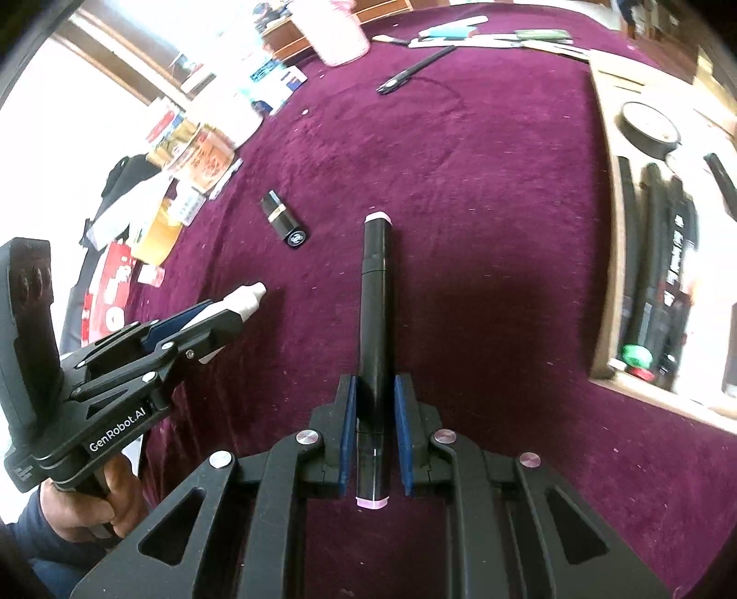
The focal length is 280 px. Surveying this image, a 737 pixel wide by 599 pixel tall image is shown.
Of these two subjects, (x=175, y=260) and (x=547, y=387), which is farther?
(x=175, y=260)

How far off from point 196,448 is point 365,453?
0.639 ft

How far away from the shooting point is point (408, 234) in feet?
0.573

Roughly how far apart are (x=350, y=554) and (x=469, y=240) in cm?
20.5

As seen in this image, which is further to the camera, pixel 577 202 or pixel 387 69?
pixel 387 69

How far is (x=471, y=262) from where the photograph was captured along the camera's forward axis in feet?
0.498

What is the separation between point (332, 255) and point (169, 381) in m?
0.134

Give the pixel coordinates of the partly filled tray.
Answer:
(650, 280)

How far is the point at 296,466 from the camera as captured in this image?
65 millimetres

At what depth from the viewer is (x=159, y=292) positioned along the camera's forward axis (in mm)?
320

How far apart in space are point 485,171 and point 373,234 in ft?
0.321

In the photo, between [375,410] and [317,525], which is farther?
[317,525]

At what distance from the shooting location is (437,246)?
0.536ft

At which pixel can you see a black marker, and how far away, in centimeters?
(376, 300), 12.6 centimeters

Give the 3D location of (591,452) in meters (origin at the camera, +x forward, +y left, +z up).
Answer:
(0.094, -0.109, -0.069)

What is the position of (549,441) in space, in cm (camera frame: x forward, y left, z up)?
(10.7, -8.7, -6.3)

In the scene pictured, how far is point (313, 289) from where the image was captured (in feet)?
0.635

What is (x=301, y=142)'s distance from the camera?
0.266 meters

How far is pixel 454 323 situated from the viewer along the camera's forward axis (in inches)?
5.75
